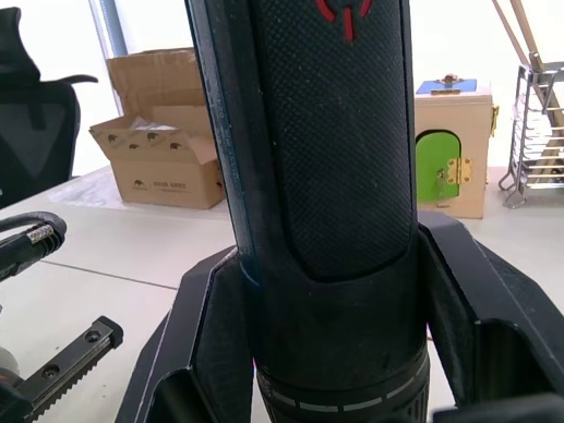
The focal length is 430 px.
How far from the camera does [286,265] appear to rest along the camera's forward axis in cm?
7.4

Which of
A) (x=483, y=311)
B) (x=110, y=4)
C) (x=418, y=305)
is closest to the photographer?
(x=483, y=311)

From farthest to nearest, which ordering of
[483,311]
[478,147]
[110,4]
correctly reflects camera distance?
[110,4] → [478,147] → [483,311]

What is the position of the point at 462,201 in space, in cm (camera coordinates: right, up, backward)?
(18.7, 1.0, -44.2)

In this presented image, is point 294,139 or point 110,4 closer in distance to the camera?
point 294,139

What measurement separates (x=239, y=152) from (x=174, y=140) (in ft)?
1.589

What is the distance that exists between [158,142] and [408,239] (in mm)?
507

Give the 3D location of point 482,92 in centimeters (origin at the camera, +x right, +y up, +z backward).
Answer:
(19.5, 11.6, -41.5)

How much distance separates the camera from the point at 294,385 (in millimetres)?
83

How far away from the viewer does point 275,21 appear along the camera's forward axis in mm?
62

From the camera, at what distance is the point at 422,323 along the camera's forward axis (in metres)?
0.084

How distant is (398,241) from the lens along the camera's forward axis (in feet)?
0.246

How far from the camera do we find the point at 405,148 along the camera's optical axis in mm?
73

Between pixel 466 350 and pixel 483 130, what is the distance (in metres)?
0.401

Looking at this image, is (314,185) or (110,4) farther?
(110,4)

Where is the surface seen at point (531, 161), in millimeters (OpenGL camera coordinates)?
(257, 51, -435)

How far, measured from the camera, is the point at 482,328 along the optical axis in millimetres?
59

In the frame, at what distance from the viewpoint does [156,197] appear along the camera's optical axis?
58.0cm

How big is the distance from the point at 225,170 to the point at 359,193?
0.077ft

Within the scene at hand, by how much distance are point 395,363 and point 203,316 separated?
3.9cm

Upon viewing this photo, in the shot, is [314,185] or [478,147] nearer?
[314,185]

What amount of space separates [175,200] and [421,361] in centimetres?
51.1

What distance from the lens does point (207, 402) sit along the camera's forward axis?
0.063m
